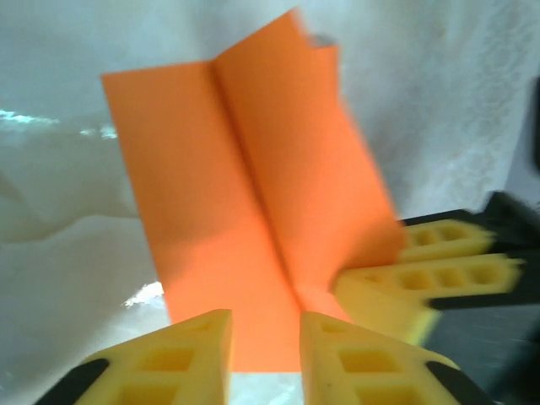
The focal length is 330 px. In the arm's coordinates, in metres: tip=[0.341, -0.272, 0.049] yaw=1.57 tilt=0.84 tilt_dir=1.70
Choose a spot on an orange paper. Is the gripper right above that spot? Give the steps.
Orange paper: pixel (261, 197)
Where the gripper would land: (204, 287)
Offset right in the image ~ 0.025 m
Offset up in the image ~ 0.026 m
Image right, in the arm's axes = (cos(yaw), sin(yaw)) = (cos(1.57), sin(1.57)) = (0.001, 1.000)
Image up, in the arm's axes = (-sin(yaw), cos(yaw)) = (-1.000, 0.001)
Move = offset right * image right + offset up * image up = 0.025 * (0.001, 1.000) + 0.026 * (-1.000, 0.001) = (-0.026, 0.025) m
New position = tip + move = (0.341, -0.272) + (-0.026, 0.025) = (0.315, -0.247) m
Distance to move = sqrt((-0.026)**2 + 0.025**2) = 0.036 m
Lined up (within 0.02 m)? 0.036 >= 0.02, so no
